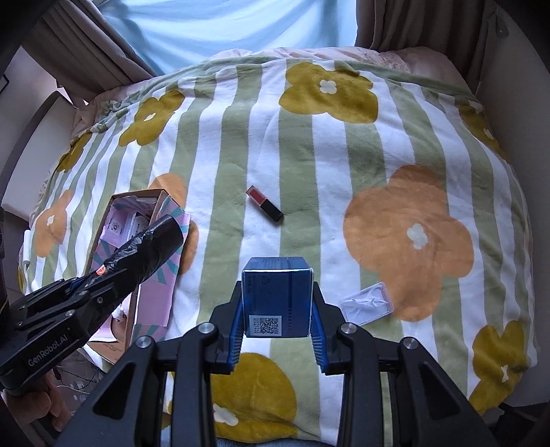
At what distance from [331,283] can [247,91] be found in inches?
19.95

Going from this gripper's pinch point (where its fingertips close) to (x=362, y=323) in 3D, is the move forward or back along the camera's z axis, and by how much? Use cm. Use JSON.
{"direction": "forward", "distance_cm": 15.0}

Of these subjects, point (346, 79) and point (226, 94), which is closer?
point (346, 79)

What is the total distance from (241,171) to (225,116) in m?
0.160

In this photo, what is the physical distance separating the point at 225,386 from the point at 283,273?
27.9cm

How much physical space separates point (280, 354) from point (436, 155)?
453mm

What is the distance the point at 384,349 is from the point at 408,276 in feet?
0.910

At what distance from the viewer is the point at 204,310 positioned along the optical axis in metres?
0.334

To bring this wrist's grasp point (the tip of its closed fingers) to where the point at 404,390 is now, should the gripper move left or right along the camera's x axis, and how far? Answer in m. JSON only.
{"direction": "right", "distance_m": 0.045}

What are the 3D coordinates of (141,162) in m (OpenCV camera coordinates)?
(-0.365, -0.193, 0.462)

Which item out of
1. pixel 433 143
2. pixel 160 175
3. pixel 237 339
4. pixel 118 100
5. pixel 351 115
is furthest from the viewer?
pixel 118 100

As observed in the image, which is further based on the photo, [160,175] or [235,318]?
[160,175]

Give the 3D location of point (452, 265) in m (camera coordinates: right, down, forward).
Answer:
(0.312, 0.056, 0.268)

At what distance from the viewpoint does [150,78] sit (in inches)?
26.31

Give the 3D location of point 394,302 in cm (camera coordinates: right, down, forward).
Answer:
(18.5, 10.7, 27.8)

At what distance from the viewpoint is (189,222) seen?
0.388 metres

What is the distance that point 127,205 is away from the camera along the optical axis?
0.364m

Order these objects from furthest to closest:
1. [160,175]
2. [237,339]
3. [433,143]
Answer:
[160,175], [433,143], [237,339]

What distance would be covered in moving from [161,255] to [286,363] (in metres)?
0.227

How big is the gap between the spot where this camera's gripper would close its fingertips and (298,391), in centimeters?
21.3

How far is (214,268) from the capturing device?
0.357 meters

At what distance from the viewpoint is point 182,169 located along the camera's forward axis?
0.439 meters

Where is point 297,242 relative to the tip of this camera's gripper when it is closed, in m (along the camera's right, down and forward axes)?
(0.036, -0.022, 0.221)

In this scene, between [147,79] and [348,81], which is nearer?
[348,81]

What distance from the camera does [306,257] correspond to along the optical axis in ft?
1.114

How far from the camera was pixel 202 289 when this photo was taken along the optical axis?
0.348 m

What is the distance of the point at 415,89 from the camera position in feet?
1.252
